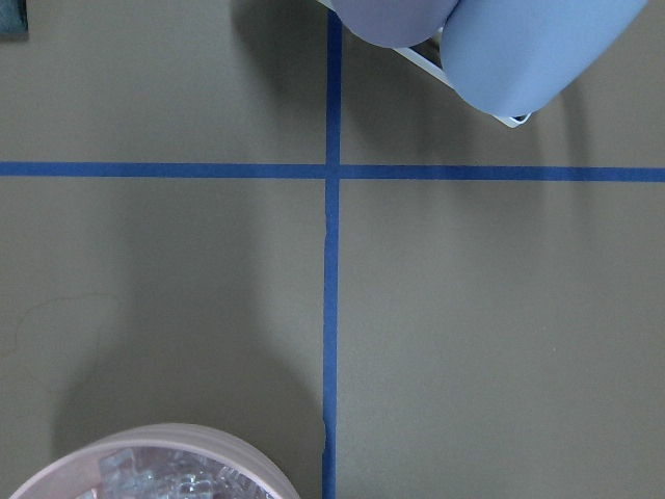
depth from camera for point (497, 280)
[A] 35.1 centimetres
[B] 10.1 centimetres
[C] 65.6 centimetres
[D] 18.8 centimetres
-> A
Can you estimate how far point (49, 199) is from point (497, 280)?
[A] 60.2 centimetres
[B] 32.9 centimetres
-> B
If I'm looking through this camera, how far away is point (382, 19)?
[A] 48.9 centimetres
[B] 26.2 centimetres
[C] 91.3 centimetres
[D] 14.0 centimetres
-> B
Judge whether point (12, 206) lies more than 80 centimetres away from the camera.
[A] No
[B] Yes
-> A
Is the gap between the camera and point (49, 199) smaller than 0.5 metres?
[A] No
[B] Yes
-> B
